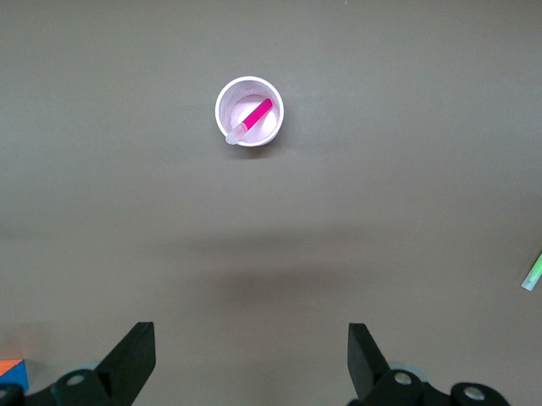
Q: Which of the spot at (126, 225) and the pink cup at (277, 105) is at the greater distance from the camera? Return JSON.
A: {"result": "spot at (126, 225)"}
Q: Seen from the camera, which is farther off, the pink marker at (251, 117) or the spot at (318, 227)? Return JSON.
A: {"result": "spot at (318, 227)"}
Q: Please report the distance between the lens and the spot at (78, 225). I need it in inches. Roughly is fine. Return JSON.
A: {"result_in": 21}
